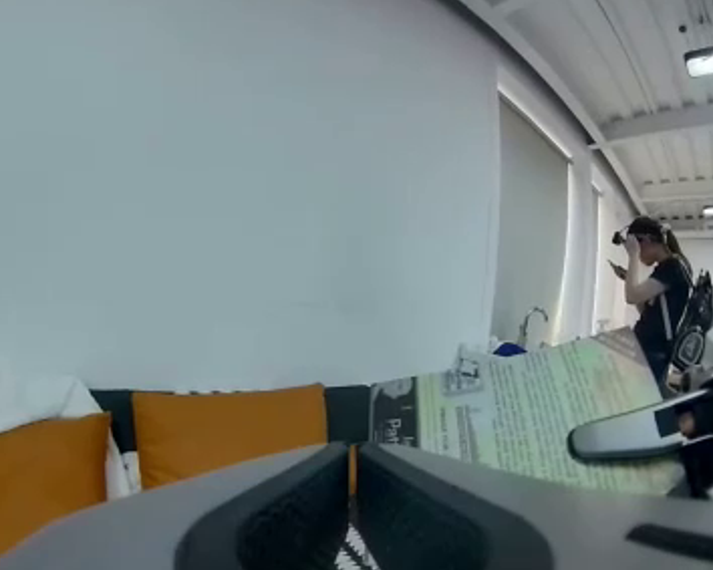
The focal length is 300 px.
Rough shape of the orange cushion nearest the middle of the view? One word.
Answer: rectangular
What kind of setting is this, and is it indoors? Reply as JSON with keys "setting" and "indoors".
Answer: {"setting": "room with a cushioned seating area", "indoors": true}
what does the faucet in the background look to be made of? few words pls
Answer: shiny metal
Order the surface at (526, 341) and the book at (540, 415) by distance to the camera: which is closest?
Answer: book at (540, 415)
